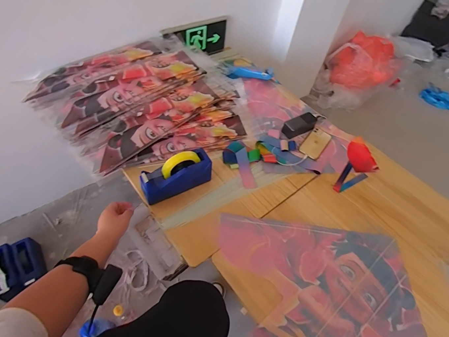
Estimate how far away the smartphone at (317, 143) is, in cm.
97.4
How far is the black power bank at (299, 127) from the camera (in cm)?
99.6
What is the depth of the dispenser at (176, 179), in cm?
75.3
